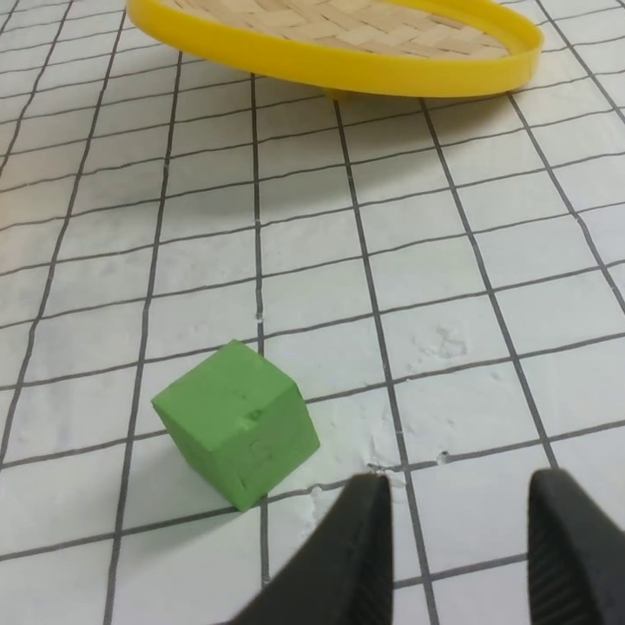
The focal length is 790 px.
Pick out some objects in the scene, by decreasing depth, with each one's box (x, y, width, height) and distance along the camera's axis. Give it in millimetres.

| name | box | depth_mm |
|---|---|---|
| yellow rimmed woven tray | [128, 0, 415, 97] | 469 |
| green cube | [152, 341, 167, 169] | 242 |

